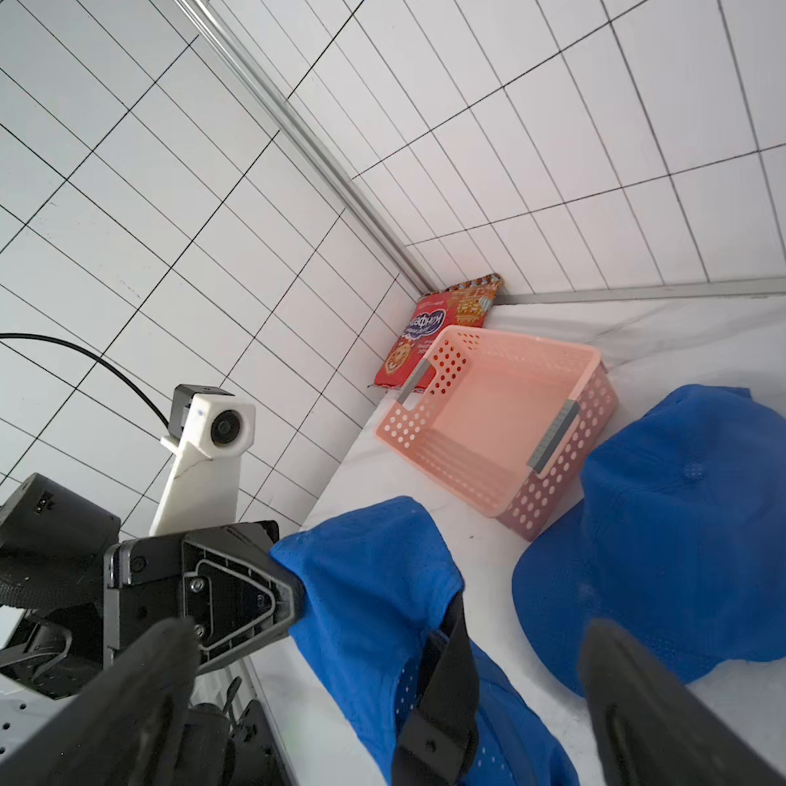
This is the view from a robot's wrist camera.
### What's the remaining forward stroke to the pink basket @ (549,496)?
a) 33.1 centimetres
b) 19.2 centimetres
a)

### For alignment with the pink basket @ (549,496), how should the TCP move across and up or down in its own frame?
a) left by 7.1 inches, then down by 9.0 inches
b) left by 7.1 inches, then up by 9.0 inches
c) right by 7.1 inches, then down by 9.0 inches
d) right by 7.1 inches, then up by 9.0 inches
c)

